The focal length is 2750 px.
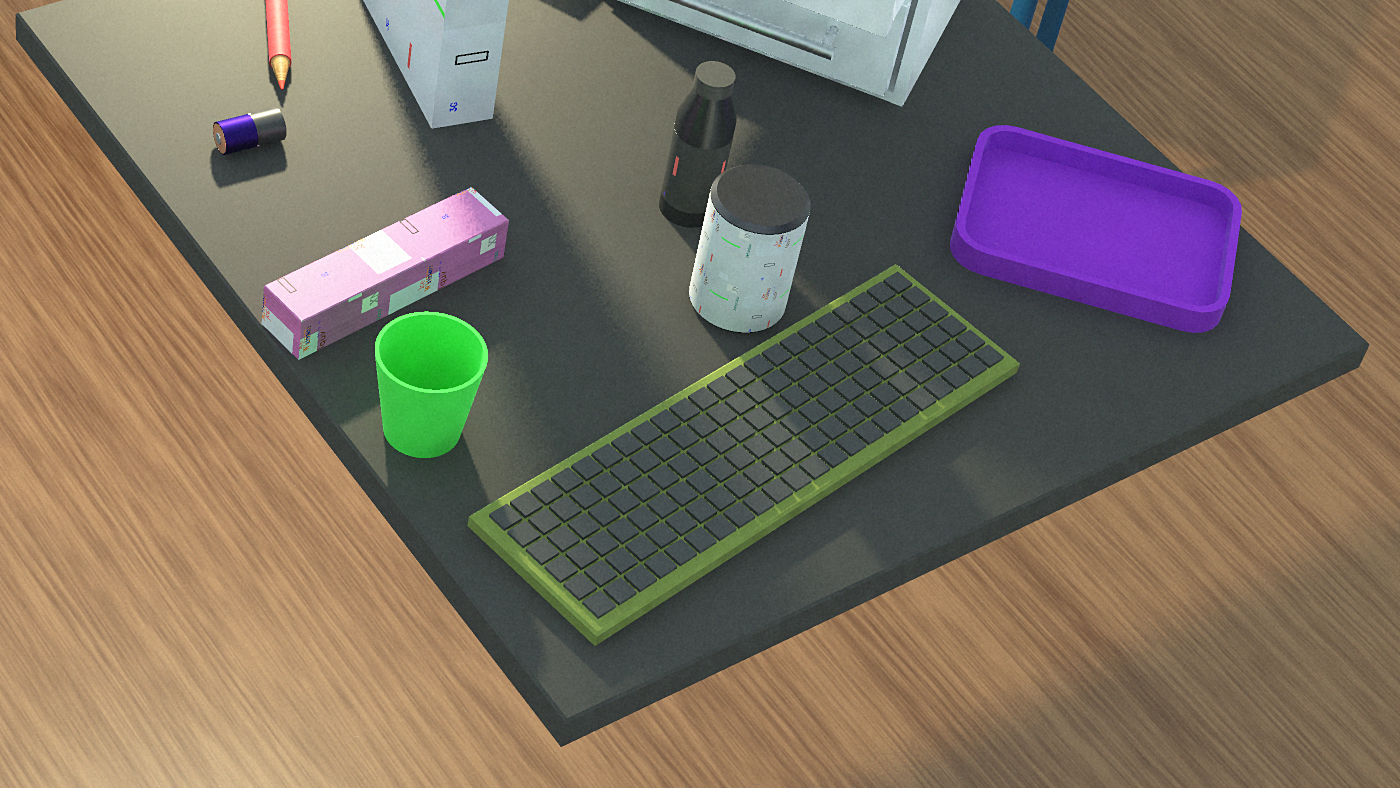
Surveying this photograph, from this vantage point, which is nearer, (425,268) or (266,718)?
(425,268)

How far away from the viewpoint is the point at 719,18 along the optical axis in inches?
87.38

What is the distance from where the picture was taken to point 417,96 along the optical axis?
2.17 meters

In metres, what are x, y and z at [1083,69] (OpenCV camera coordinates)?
(0.528, -0.447, 3.787)

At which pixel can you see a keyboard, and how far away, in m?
[740, 452], 1.947 m

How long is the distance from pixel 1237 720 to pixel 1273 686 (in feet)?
0.24

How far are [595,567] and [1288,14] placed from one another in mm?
2384

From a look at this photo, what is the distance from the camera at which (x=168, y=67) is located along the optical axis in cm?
215.9

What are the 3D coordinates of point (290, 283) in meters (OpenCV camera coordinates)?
(-0.292, -0.079, 1.960)

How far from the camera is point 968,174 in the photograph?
7.178 feet

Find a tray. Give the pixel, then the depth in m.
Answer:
(1098, 228), 2.198 m

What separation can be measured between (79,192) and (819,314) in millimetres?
1513

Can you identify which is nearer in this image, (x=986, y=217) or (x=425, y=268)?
(x=425, y=268)

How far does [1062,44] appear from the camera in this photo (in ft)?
12.53

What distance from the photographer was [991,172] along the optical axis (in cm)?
222.5

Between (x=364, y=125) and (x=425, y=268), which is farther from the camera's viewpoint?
(x=364, y=125)

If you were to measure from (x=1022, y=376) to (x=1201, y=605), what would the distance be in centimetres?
114.3

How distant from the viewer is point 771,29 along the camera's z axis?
2.21m

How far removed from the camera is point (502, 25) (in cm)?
210.8
